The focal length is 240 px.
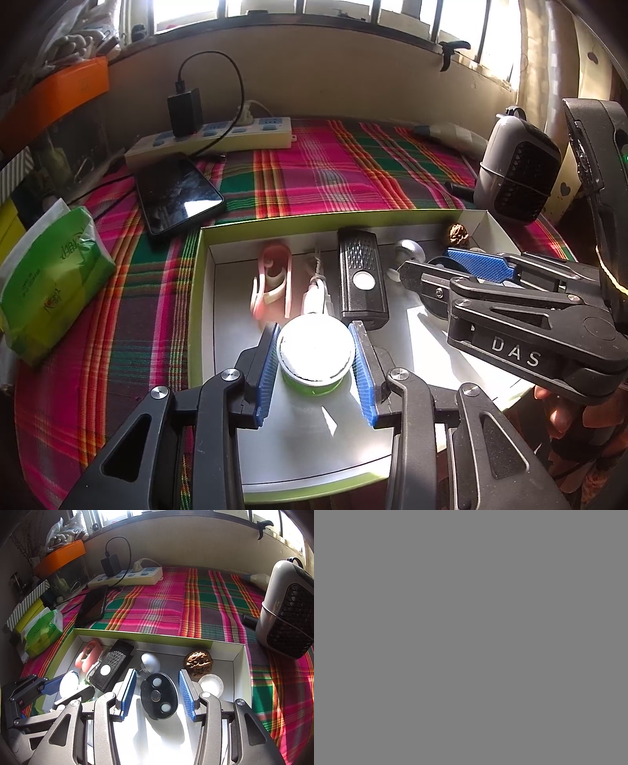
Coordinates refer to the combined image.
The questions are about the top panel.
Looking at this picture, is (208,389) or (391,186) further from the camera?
(391,186)

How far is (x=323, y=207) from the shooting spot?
0.211m

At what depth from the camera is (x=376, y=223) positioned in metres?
0.166

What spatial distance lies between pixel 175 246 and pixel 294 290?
108 millimetres

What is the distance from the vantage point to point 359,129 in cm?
37.5

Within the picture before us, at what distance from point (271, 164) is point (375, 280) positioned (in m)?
0.193

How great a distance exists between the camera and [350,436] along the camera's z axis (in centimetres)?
10.1

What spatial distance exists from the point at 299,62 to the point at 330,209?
0.335 meters

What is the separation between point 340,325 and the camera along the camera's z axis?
10.5 cm

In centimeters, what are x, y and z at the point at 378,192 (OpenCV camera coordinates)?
(6.8, -7.8, 23.9)

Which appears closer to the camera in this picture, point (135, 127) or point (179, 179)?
point (179, 179)

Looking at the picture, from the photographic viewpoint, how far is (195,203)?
19.7cm

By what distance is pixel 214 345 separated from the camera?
0.413 ft

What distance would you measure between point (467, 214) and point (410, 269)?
9.7cm

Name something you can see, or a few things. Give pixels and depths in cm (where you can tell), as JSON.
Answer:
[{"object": "power strip", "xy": [212, 137], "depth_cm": 26.7}, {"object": "phone", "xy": [177, 196], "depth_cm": 20.2}, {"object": "pink clip", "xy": [271, 283], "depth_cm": 14.0}, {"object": "green tissue pack", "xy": [51, 275]}, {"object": "white lid", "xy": [314, 353], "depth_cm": 9.6}]

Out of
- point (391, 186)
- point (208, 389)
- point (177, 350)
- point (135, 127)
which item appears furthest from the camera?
point (135, 127)

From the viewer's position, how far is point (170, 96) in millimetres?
224

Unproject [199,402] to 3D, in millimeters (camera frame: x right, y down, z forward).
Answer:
(-36, 43, 62)
